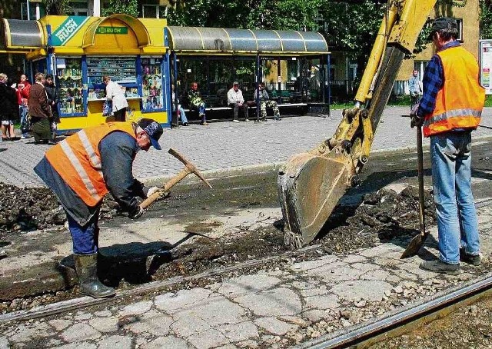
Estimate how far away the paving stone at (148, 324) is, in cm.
454.3
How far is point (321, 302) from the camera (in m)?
4.898
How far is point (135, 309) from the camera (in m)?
4.859
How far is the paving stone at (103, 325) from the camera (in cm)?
458.6
